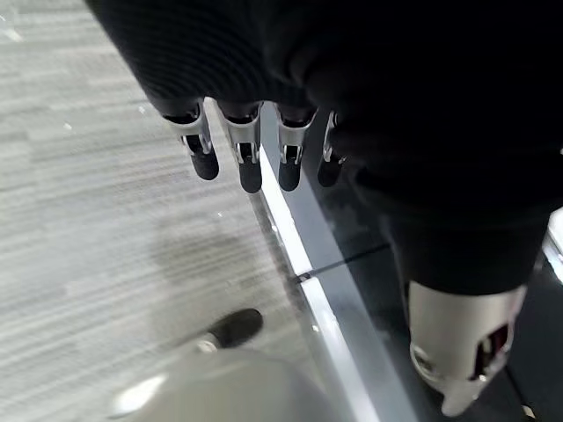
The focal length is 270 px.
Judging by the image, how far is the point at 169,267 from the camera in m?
0.533

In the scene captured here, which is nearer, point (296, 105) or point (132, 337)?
point (296, 105)

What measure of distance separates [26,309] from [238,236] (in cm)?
37.8

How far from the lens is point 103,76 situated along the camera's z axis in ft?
2.052

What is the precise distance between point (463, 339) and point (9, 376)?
0.650 m

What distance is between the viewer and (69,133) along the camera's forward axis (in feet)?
1.858

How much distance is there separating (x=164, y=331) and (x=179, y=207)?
0.241 metres

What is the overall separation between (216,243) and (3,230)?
37.0 centimetres

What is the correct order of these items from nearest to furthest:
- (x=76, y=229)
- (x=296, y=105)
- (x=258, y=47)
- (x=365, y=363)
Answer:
(x=258, y=47)
(x=296, y=105)
(x=365, y=363)
(x=76, y=229)

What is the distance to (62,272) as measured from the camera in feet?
1.618

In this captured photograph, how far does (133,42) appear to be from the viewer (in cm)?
6.3

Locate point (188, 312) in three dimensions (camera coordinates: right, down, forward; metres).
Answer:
(-0.185, 0.161, 0.516)

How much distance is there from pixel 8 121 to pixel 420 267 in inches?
31.06

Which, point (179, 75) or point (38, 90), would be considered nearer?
point (179, 75)

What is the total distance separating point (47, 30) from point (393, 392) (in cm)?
102.8

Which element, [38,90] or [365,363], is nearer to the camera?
[365,363]

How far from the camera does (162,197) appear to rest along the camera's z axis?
0.571 metres

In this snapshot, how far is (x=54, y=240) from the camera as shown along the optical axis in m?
0.504

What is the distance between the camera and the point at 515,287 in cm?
5.9

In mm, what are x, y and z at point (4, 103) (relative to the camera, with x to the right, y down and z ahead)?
(-575, -252, 552)

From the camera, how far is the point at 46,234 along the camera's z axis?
0.503 metres

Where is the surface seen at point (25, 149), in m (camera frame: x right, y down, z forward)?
(-0.513, -0.152, 0.536)

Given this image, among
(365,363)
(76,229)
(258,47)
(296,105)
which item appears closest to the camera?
(258,47)
